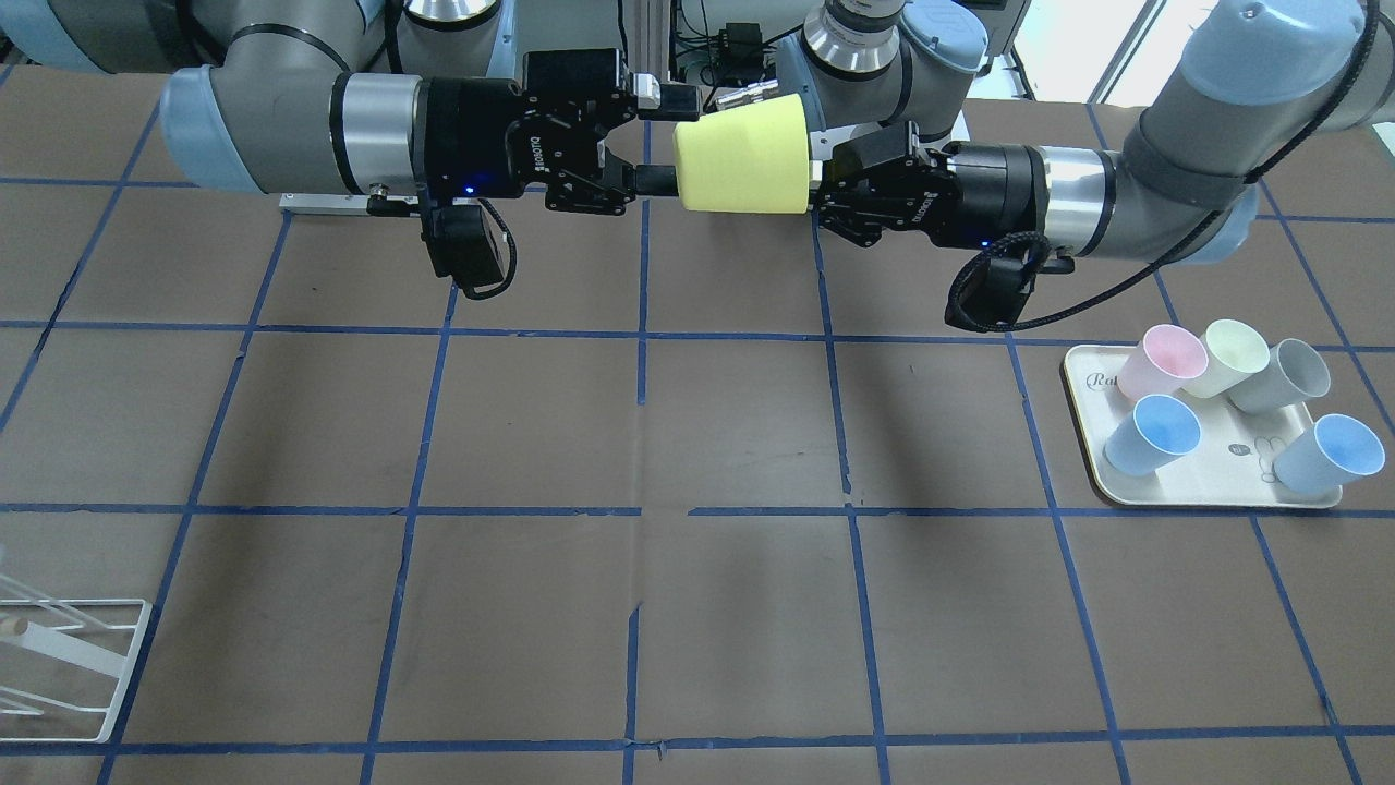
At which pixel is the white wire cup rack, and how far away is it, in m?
(120, 665), 0.733 m
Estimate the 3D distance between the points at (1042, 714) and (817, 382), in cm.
43.2
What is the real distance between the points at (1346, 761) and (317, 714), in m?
1.014
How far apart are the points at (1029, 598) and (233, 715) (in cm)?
81.5
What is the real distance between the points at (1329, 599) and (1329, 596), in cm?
0.3
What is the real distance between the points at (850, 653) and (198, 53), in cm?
75.0
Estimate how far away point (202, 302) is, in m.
0.961
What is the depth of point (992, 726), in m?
0.756
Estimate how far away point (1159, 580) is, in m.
0.840
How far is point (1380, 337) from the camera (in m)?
1.027
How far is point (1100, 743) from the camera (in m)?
0.752
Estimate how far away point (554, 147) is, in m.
0.482
